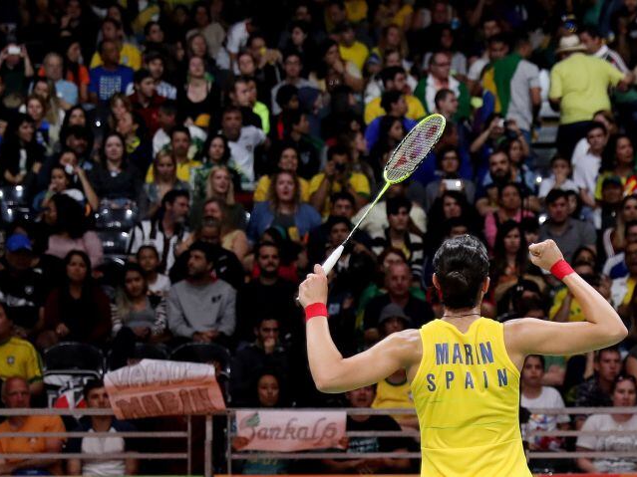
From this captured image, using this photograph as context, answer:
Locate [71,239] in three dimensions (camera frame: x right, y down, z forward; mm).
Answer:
(-2079, 8, 12076)

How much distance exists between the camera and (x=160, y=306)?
11427 mm

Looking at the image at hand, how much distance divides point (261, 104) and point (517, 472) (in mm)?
9922

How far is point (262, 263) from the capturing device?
1140 cm

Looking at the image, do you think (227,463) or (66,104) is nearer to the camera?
(227,463)

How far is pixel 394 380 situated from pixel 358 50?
6.16 m

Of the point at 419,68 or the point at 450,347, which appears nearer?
the point at 450,347

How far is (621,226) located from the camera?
12320 millimetres

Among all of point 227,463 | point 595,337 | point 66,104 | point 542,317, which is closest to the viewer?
point 595,337

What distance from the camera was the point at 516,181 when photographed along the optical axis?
13165 mm

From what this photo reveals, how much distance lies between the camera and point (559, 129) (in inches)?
563

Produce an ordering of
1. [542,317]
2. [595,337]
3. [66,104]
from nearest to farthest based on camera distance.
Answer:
[595,337]
[542,317]
[66,104]

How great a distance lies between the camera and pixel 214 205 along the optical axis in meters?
12.3

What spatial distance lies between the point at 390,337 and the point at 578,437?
17.9 feet

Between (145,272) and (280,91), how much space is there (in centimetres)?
341

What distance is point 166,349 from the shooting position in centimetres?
1076

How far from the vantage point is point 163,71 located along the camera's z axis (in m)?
14.8

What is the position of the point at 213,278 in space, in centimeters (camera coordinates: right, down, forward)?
(-84, 32, 1151)

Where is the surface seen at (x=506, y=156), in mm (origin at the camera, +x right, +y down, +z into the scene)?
(1693, -735, 12937)

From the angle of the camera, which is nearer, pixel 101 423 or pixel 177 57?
pixel 101 423

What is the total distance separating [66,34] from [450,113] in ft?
14.6

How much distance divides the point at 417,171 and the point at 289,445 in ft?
14.7

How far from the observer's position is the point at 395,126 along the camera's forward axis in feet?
43.8
